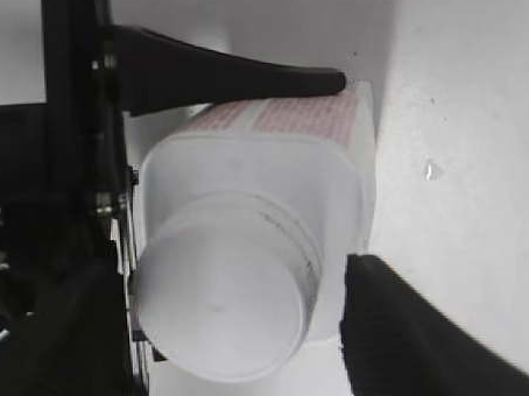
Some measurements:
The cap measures 3cm across.
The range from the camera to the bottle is 12cm.
